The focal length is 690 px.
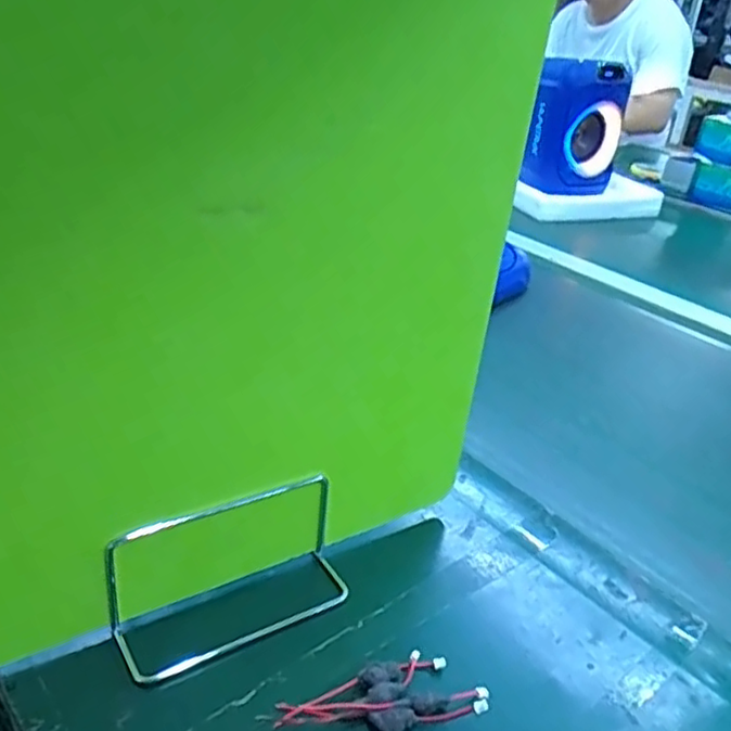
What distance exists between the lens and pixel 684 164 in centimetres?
130.5

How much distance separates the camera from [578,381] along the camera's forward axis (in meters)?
0.788

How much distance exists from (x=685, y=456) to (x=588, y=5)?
1274mm

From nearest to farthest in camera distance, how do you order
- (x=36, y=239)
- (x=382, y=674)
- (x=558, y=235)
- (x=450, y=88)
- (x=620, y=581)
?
1. (x=36, y=239)
2. (x=450, y=88)
3. (x=382, y=674)
4. (x=620, y=581)
5. (x=558, y=235)

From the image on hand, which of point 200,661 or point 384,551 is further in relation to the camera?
point 384,551

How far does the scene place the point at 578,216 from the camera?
1.210m

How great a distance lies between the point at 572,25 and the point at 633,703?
152.8 cm

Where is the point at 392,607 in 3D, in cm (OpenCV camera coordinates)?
(1.8, 16.6, 47.3)

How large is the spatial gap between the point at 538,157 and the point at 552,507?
0.846 m

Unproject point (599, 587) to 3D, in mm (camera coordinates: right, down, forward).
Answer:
(172, 163, 509)

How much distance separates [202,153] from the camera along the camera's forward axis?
0.869ft

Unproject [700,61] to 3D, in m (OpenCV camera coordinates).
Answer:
(1.207, -1.097, 2.493)

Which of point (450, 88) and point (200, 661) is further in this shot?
point (200, 661)

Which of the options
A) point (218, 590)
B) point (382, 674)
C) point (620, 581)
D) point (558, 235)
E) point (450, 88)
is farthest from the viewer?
point (558, 235)

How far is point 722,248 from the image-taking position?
4.248ft

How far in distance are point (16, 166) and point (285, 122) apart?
12.3 centimetres

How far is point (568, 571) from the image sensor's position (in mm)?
520

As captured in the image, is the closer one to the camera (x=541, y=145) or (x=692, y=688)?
(x=692, y=688)

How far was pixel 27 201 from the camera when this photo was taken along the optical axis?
0.223 meters

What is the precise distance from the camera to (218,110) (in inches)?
9.47

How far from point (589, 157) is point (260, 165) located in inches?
43.24

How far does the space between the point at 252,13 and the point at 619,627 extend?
447mm

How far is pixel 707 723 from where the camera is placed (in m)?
0.421
